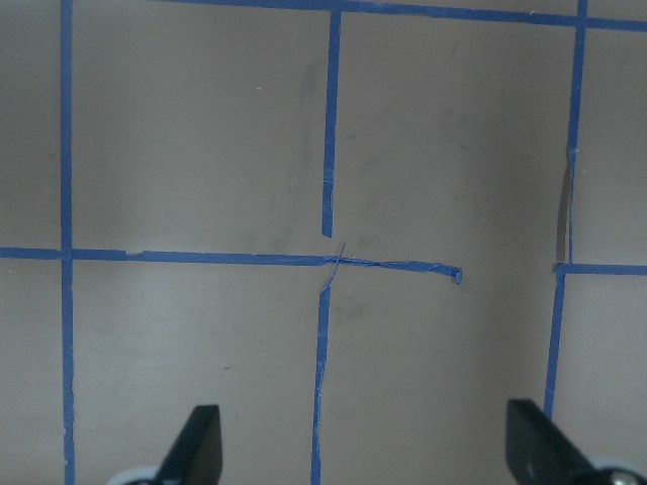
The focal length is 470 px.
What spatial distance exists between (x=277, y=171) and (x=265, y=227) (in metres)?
0.056

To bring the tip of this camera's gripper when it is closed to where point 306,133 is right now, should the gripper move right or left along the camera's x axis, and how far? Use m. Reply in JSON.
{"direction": "left", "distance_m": 0.030}

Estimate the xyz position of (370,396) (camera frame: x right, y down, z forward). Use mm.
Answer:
(46, 158, 481)

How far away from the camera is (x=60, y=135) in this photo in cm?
43.6

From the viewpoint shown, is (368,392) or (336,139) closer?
(336,139)

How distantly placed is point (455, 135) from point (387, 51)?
0.103m

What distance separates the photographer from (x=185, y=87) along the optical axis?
438 mm

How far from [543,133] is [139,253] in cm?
41.0

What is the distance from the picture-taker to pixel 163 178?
17.54 inches

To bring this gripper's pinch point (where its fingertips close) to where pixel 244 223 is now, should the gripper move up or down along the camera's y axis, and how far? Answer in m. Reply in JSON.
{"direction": "up", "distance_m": 0.076}

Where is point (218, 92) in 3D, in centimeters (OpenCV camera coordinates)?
(-10.0, -14.1, 44.0)

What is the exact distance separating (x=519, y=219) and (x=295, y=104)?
24.7cm

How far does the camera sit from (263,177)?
1.480 ft

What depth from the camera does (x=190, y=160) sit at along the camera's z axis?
1.461ft

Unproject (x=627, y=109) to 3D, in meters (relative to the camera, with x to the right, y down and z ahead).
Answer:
(0.299, -0.132, 0.463)

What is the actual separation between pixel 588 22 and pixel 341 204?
0.976 ft

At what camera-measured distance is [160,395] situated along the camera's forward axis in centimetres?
47.0

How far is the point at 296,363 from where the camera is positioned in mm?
473

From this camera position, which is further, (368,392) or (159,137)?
(368,392)

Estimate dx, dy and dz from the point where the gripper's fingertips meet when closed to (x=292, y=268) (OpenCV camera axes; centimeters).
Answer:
(-4.4, -3.2, 30.2)

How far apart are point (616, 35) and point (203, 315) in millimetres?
488

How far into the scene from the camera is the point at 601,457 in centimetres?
50.2

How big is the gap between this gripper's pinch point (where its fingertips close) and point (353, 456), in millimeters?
367

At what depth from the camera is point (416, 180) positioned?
0.459 metres

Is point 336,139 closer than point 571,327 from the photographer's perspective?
Yes
